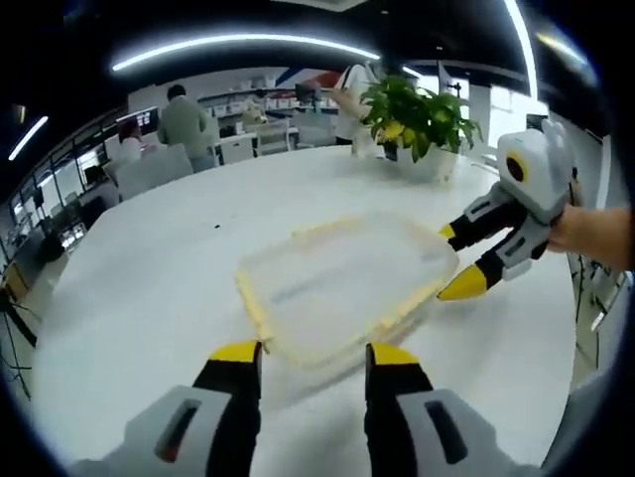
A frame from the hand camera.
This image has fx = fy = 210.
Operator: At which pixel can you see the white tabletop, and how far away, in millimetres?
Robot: (140, 288), 221 mm
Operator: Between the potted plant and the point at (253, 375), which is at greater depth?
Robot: The potted plant
